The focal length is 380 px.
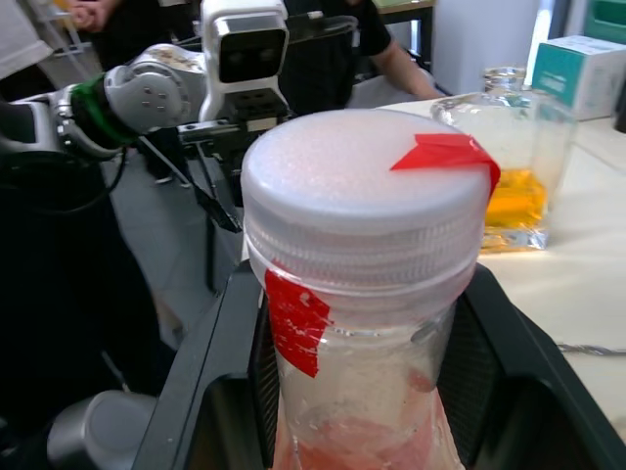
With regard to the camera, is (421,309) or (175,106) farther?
(175,106)

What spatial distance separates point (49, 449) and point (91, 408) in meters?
0.042

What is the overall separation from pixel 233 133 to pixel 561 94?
457mm

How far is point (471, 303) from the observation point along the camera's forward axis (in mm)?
66

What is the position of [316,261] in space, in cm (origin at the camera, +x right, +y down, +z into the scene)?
(0.0, 0.5, 5.4)

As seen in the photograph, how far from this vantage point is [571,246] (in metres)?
0.322

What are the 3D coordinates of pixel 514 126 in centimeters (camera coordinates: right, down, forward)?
(14.0, -7.1, 26.6)

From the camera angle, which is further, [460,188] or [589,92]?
[589,92]

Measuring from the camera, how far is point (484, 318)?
6.3cm

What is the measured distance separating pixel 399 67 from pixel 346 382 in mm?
1190

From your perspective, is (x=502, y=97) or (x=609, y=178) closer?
(x=502, y=97)

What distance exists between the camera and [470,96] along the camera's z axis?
0.280 m

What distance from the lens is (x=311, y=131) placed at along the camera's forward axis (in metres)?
0.069

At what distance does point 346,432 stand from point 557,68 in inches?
22.45

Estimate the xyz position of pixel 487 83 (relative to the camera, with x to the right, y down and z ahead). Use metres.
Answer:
(0.123, -0.103, 0.271)

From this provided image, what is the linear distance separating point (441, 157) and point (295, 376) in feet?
0.147

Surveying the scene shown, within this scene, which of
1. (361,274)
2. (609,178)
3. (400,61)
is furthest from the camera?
(400,61)

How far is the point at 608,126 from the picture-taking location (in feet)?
1.580

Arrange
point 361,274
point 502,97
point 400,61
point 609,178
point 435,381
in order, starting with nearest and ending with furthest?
point 361,274
point 435,381
point 502,97
point 609,178
point 400,61

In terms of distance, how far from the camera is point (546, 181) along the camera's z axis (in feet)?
0.932

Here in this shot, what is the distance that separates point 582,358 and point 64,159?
413mm

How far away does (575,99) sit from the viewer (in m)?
0.472

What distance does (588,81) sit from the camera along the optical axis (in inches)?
18.09
